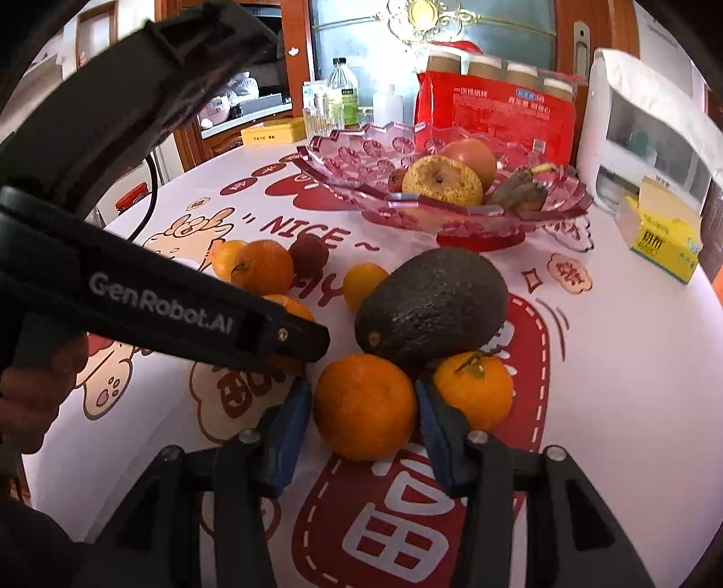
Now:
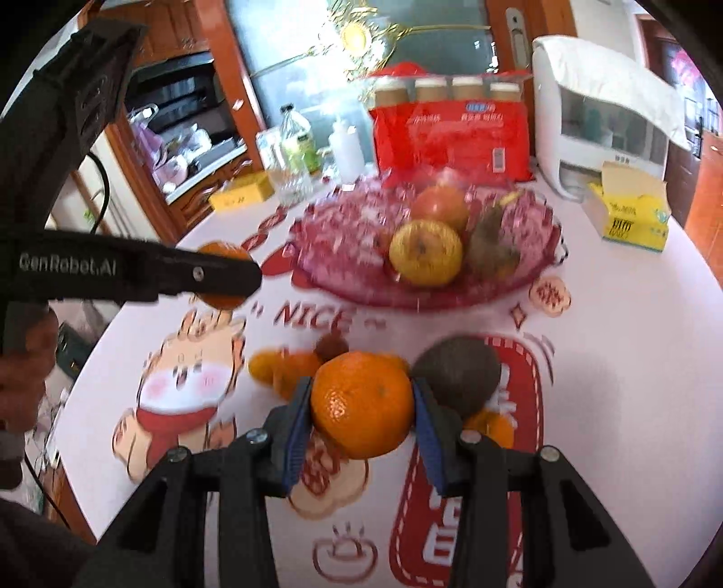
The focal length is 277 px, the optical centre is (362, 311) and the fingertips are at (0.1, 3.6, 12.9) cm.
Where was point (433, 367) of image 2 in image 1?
[422, 271]
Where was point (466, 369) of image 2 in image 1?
[464, 283]
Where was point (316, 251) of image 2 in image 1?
[326, 163]
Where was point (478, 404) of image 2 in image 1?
[474, 339]
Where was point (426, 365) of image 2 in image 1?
[414, 269]
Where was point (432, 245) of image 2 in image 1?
[450, 179]
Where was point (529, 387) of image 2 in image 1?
[536, 354]
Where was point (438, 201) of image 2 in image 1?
[466, 152]
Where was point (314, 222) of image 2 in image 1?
[332, 143]
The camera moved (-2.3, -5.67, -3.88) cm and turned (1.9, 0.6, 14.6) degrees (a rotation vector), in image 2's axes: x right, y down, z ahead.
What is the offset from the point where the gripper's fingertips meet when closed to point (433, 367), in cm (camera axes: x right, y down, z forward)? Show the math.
In image 1: (422, 271)
Lens distortion: small
With the camera's turn undone = (422, 271) rotated by (-1.9, -0.6, -14.6) degrees = (408, 267)
Shift in y = 267 - 367 = -100 px
Pixels from centre = 267 - 311 = -44 px
Depth = (focal length * move down - pixels from centre * move ahead) / shift = (277 * (-5.67) - (-44) * (-3.88)) / (-100) = (-1570.59 - 170.72) / (-100) = -1741.31 / (-100) = 17.4 cm
Right of the camera: about 4.6 cm
Down from the camera: about 3.7 cm
Offset = (right, down, depth) - fingertips = (4.6, 3.7, 17.4) - (0.1, 3.6, 12.9) = (4.5, 0.1, 4.5) cm
Would the fingertips close on that exact spot? no
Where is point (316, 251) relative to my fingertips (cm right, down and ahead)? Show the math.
In image 1: (326, 163)
Lens distortion: too large to triangulate
Depth by eye: about 27.9 cm
Right of the camera: about -4.7 cm
Down from the camera: about -6.2 cm
Offset = (right, down, depth) - fingertips = (-4.7, -6.2, 27.9) - (0.1, 3.6, 12.9) = (-4.8, -9.8, 15.0) cm
Would the fingertips close on that exact spot? no
